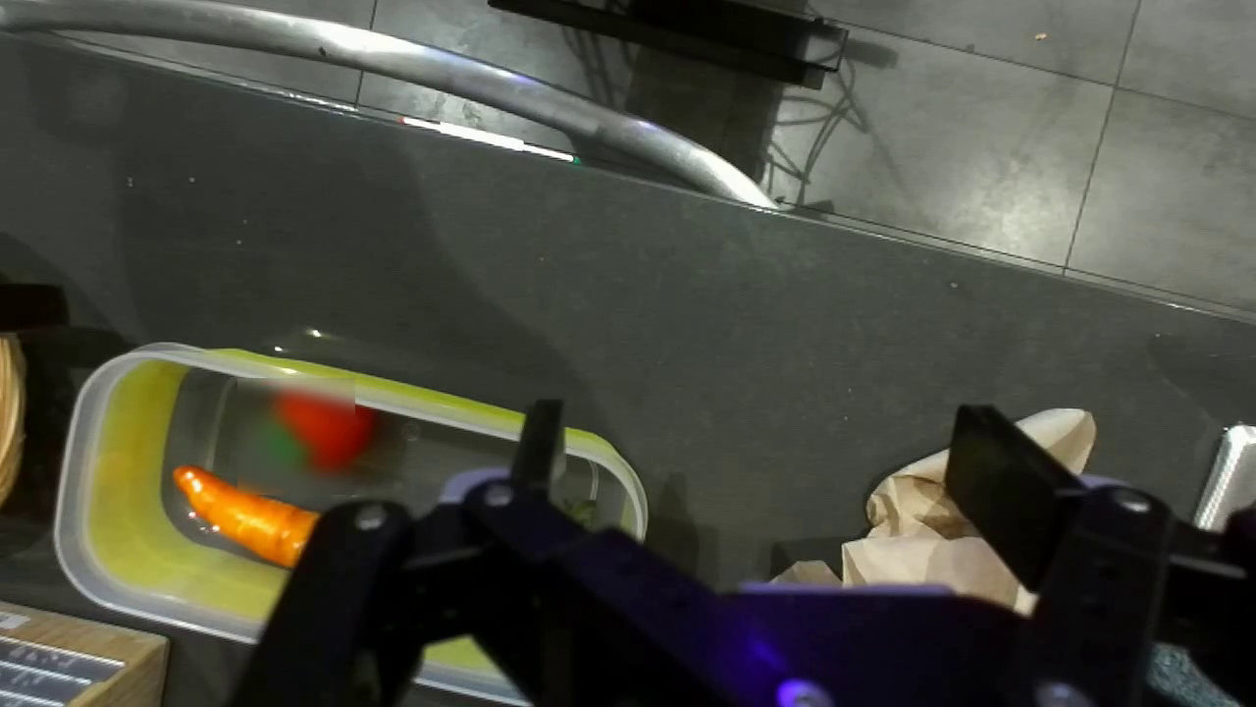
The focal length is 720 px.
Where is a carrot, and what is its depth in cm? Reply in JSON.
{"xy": [259, 521], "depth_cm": 34.2}
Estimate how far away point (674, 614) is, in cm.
8.3
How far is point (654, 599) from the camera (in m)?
0.085
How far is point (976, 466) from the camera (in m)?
0.149
